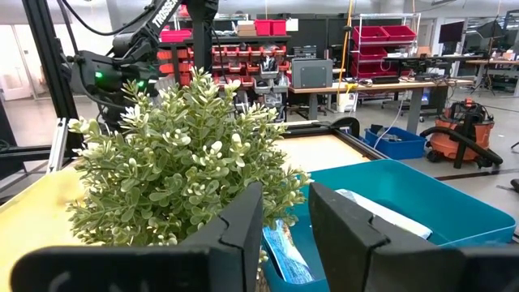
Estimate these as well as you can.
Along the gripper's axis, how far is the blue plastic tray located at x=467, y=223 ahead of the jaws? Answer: 161 millimeters
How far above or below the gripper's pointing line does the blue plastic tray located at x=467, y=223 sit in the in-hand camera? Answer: down: 137 millimeters
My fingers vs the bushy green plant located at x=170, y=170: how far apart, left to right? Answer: left: 69 millimeters
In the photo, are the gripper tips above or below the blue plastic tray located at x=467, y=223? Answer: above
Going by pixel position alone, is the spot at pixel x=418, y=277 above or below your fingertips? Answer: below
